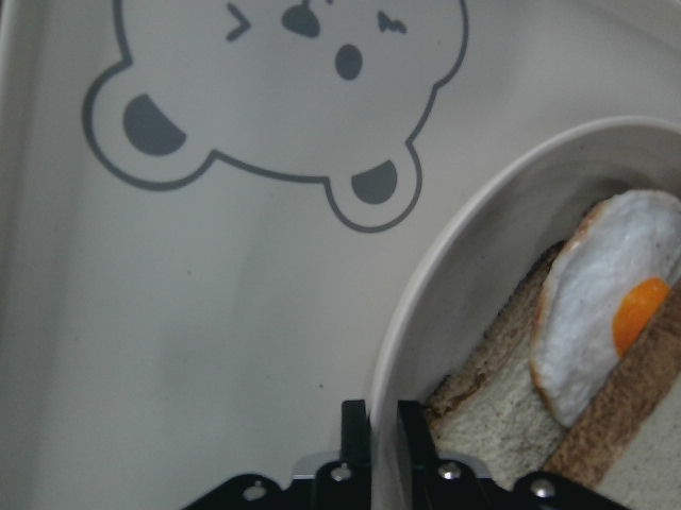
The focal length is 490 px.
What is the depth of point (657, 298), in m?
0.155
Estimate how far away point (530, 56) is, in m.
0.181
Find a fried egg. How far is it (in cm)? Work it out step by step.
Position in the image: (613, 273)
Edges: (553, 264), (643, 328)
Size in the image = √((643 − 553)² + (328 − 264)²) = 110 px
True size ≈ 3.3 cm
Distance = focal length × true size / size in the image = 490 × 3.3 / 110 = 14.7 cm
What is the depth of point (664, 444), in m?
0.158
